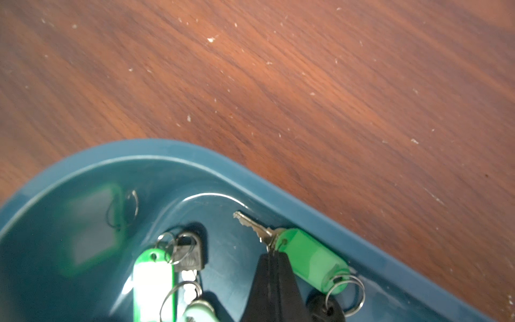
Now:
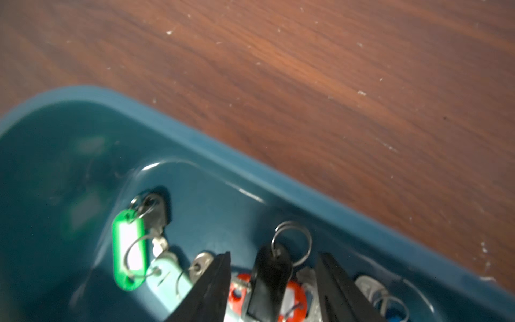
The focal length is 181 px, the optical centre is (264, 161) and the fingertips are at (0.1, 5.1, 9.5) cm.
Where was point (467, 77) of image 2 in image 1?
[506, 138]
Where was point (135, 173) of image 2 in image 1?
[167, 206]
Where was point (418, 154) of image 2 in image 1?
[461, 207]
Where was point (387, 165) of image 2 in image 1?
[434, 216]
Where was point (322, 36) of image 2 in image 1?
[380, 76]
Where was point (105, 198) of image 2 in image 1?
[129, 234]
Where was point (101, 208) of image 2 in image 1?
[120, 245]
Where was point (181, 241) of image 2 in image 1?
[217, 286]
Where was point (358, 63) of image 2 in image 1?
[412, 110]
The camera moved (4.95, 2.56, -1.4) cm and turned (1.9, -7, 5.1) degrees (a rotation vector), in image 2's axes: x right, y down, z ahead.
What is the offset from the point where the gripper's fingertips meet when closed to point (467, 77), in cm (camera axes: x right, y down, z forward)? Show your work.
Same point in image 1: (506, 138)
Lens distortion: small
Without the rotation = (506, 138) rotated by (-1.9, 7, -5.1) degrees = (574, 113)
Shift in x = 574 - 467 = 107 px
Pixels from centre = 574 - 264 = 310 px
Depth = (focal length * move right - pixels from centre * move ahead) / shift = (181 * 4.95 - 310 * (-1.4)) / 107 = (895.95 - (-434)) / 107 = 1329.95 / 107 = 12.4 cm
Right of the camera: about 14.0 cm
Down from the camera: about -5.4 cm
From the fingertips = (right, down, depth) - fingertips = (14.0, -5.4, 12.4) - (0.1, 5.1, 9.5) = (13.9, -10.5, 2.9) cm
Would closing now pinch that exact spot? no
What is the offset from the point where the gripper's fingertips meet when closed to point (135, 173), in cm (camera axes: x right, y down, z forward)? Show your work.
Same point in image 1: (167, 206)
Lens distortion: small
Without the rotation = (167, 206) rotated by (-1.9, 7, -5.1) degrees = (197, 217)
Shift in x = 197 - 135 = 62 px
Pixels from centre = 197 - 264 = -67 px
Depth = (focal length * move right - pixels from centre * move ahead) / shift = (181 * 4.95 - (-67) * (-1.4)) / 62 = (895.95 - 93.8) / 62 = 802.15 / 62 = 12.9 cm
Right of the camera = (x - centre x) * depth / focal length = (135 - 264) * 12.9 / 181 = -9.2 cm
Down from the camera = (y - centre y) * depth / focal length = (173 - 161) * 12.9 / 181 = 0.9 cm
From the fingertips = (right, down, depth) - fingertips = (-9.2, 0.9, 12.9) - (0.1, 5.1, 9.5) = (-9.3, -4.2, 3.4) cm
Would closing now pinch that exact spot? no
